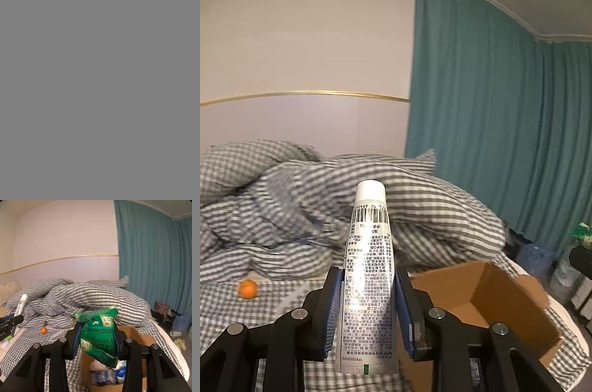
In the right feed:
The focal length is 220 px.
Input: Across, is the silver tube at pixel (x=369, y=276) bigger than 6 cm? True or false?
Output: false
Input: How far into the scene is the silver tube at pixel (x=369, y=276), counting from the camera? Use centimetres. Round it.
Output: 11 cm
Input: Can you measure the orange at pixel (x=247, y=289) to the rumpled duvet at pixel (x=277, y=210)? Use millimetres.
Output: 232 mm
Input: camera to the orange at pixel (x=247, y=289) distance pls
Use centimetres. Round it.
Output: 50 cm
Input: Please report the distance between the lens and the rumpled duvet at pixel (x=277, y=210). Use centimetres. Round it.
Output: 51 cm
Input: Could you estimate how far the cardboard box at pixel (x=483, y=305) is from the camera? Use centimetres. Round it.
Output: 47 cm
